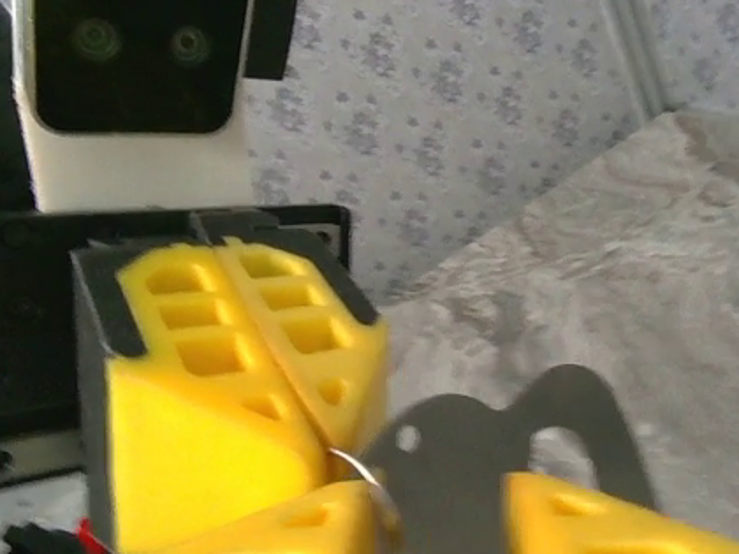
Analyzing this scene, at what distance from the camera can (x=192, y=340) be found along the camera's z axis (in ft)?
0.389

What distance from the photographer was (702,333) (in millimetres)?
500

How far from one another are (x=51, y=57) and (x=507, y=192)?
0.742m

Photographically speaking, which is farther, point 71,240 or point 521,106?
point 521,106

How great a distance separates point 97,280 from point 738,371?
452mm

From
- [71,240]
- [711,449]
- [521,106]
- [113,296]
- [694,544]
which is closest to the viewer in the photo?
[694,544]

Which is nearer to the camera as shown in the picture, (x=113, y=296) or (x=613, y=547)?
(x=613, y=547)

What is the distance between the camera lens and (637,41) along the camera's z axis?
80.5 cm

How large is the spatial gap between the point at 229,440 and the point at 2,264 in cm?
7.4

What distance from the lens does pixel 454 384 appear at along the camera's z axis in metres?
0.601

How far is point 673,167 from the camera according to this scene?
700 mm

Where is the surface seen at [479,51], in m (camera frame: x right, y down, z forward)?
(0.127, -0.259, 0.772)

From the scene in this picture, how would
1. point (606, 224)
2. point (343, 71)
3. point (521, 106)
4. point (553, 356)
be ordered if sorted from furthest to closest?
point (521, 106)
point (343, 71)
point (606, 224)
point (553, 356)

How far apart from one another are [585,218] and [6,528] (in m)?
0.562

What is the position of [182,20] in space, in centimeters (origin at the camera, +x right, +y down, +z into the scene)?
(-4.0, -5.5, 14.9)

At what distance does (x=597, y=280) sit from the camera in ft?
2.016

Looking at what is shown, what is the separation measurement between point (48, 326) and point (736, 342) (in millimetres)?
465

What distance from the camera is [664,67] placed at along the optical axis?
0.815 metres

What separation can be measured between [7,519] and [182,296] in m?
0.412

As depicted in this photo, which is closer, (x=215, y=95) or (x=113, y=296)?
(x=113, y=296)

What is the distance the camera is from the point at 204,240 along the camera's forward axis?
153 mm

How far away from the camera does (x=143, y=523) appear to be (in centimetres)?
11.2

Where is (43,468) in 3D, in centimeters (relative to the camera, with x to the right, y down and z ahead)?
(-7.5, 4.4, 16.6)
